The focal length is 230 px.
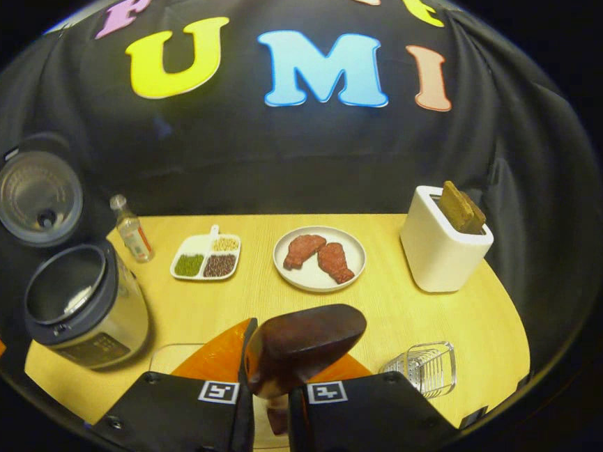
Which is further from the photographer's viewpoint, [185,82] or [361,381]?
[185,82]

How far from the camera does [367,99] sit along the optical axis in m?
0.526

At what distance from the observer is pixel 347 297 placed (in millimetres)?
400

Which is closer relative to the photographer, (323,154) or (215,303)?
(215,303)

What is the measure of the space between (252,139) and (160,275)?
46.5 cm

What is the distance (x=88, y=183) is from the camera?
1.646 ft

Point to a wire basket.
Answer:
(426,367)

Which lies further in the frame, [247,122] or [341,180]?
[341,180]

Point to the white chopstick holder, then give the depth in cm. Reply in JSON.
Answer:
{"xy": [443, 242], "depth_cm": 33.0}

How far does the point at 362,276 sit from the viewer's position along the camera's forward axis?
44.6cm

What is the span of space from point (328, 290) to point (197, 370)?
0.345 metres

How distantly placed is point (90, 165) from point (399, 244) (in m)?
0.996

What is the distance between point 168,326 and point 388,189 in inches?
29.66

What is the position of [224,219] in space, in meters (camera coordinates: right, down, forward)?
(-0.227, -0.022, 0.634)

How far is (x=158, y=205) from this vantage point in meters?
0.624

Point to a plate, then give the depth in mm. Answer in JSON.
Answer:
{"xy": [303, 276], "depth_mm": 443}

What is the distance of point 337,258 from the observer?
0.474 m

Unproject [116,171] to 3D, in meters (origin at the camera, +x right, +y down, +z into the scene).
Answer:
(-0.591, -0.209, 0.514)

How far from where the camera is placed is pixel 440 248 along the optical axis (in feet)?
1.102

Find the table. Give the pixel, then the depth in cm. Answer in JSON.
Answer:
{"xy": [255, 307], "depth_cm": 37.8}

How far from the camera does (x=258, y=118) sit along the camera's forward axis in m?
0.526

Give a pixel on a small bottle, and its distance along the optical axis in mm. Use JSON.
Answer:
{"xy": [132, 228], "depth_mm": 396}
